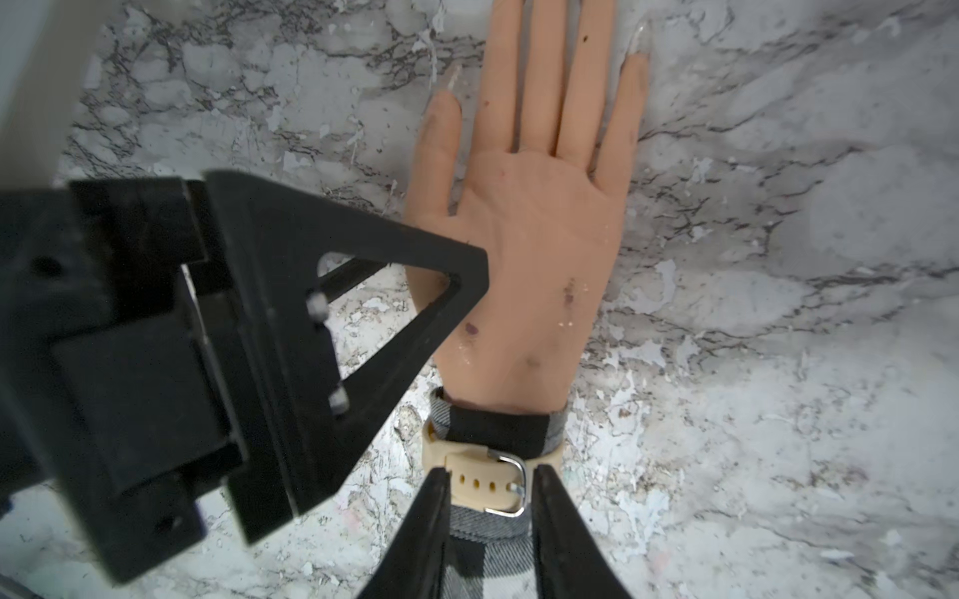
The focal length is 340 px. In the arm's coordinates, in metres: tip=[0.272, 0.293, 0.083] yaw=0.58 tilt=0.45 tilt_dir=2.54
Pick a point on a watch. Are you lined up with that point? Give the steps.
Watch: at (483, 485)
Going straight down, the gripper lands at: (510, 397)
Error right in the picture: about -0.004 m
Error up in the picture: about -0.011 m
Picture right, in the arm's axes = (cos(yaw), sin(yaw)) = (cos(0.58), sin(0.58)) = (0.836, 0.548)
Picture up, in the arm's axes = (-sin(yaw), cos(yaw)) = (-0.548, 0.836)
Move = error right * picture right + error up * picture up = -0.004 * (0.836, 0.548) + (-0.011) * (-0.548, 0.836) = (0.003, -0.011) m
Goal = tip + move = (0.272, 0.293) + (0.003, -0.011) = (0.275, 0.282) m
Length of the move = sqrt(0.003^2 + (-0.011)^2) = 0.011 m
Lined up (within 0.02 m)? 0.011 < 0.02, so yes
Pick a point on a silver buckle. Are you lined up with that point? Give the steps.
Silver buckle: at (516, 488)
Going straight down, the gripper lands at: (510, 397)
Error right in the picture: about 0.007 m
Error up in the picture: about -0.011 m
Picture right, in the arm's axes = (cos(yaw), sin(yaw)) = (cos(0.58), sin(0.58)) = (0.836, 0.548)
Picture up, in the arm's axes = (-sin(yaw), cos(yaw)) = (-0.548, 0.836)
Move = error right * picture right + error up * picture up = 0.007 * (0.836, 0.548) + (-0.011) * (-0.548, 0.836) = (0.012, -0.005) m
Goal = tip + move = (0.272, 0.293) + (0.012, -0.005) = (0.284, 0.288) m
Length of the move = sqrt(0.012^2 + (-0.005)^2) = 0.013 m
Lined up (within 0.02 m)? 0.013 < 0.02, so yes
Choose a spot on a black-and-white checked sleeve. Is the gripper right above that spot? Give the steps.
Black-and-white checked sleeve: at (493, 559)
Going straight down, the gripper lands at: (510, 397)
Error right in the picture: about 0.000 m
Error up in the picture: about -0.036 m
Picture right, in the arm's axes = (cos(yaw), sin(yaw)) = (cos(0.58), sin(0.58)) = (0.836, 0.548)
Picture up, in the arm's axes = (-sin(yaw), cos(yaw)) = (-0.548, 0.836)
Move = error right * picture right + error up * picture up = 0.000 * (0.836, 0.548) + (-0.036) * (-0.548, 0.836) = (0.020, -0.030) m
Goal = tip + move = (0.272, 0.293) + (0.020, -0.030) = (0.292, 0.263) m
Length of the move = sqrt(0.020^2 + (-0.030)^2) = 0.036 m
Lined up (within 0.02 m)? 0.036 >= 0.02, so no
